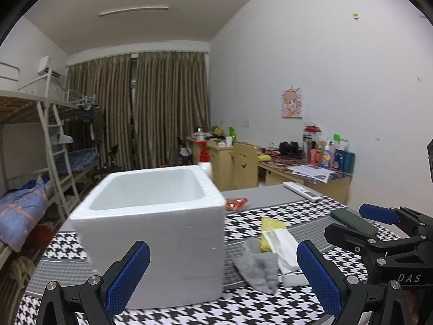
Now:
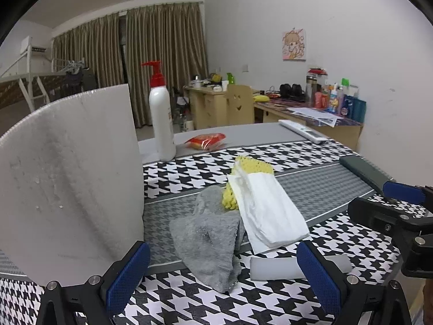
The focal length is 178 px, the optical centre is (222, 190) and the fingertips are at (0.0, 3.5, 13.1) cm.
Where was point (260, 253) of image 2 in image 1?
[286, 274]
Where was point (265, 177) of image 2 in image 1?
[282, 231]
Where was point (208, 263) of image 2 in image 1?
[260, 280]
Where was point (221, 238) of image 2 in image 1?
[270, 263]
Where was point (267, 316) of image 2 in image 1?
[295, 303]
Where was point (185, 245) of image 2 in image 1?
[248, 271]
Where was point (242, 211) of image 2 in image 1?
[273, 251]
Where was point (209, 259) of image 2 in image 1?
[261, 277]
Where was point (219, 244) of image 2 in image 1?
[270, 267]
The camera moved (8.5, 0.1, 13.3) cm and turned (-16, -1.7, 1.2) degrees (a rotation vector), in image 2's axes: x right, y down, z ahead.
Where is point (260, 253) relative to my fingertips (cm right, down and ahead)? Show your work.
In image 1: (286, 274)
Lens distortion: too large to triangulate
Depth by eye ≈ 17.0 cm
Right of the camera ≈ 3.8 cm
Down from the camera ≈ 6.4 cm
From the fingertips = (right, down, depth) − fingertips = (3.8, 6.4, 17.0) − (0.0, 3.5, 13.1) = (3.8, 2.9, 3.9) cm
If I closed now, would that point be between the fingertips? no
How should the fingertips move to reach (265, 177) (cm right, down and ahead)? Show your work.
In image 1: (282, 231)
Lens distortion: too large to triangulate
Depth by eye ≈ 23.8 cm
Right of the camera = (x − centre x) × depth ÷ focal length = (265 − 222) × 23.8 ÷ 178 = 5.7 cm
Down from the camera = (y − centre y) × depth ÷ focal length = (177 − 190) × 23.8 ÷ 178 = -1.7 cm
From the fingertips = (right, down, depth) − fingertips = (5.7, -1.7, 23.8) − (0.0, 3.5, 13.1) = (5.7, -5.2, 10.7) cm
If I closed now, would that point be between the fingertips? no
